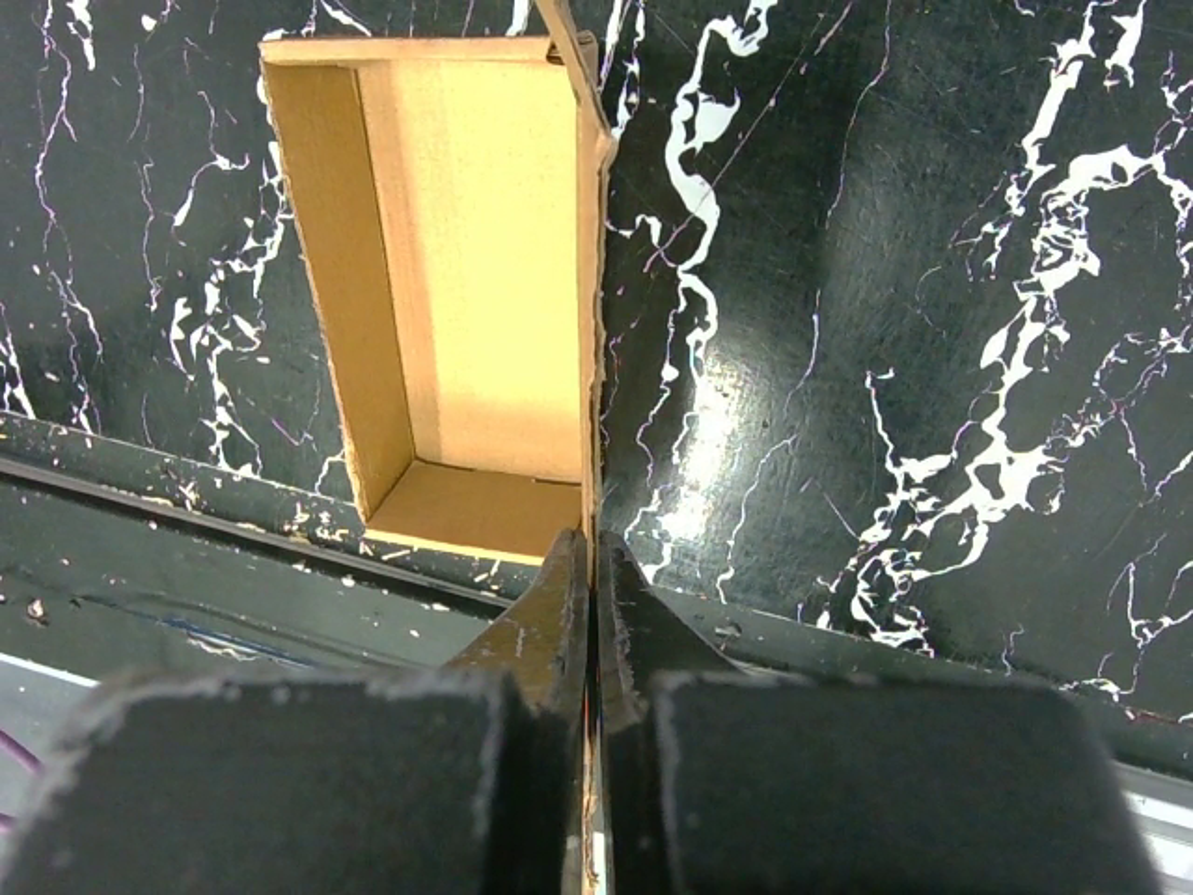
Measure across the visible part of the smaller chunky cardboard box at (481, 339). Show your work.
Actual span ≈ 18.4 cm
Opposite edges: (424, 40), (524, 560)
Span in the image = √((524 - 424)² + (560 - 40)²) = 530 px
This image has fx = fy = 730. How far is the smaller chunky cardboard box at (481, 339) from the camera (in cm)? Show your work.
Distance from the camera = focal length · actual span / span in the image = 730 · 18.4 / 530 = 25.3 cm
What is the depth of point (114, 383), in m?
0.362
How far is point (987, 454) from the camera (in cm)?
29.5
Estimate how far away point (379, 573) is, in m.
0.382
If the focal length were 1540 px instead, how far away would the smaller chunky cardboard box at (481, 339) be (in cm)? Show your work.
Distance from the camera = focal length · actual span / span in the image = 1540 · 18.4 / 530 = 53.5 cm
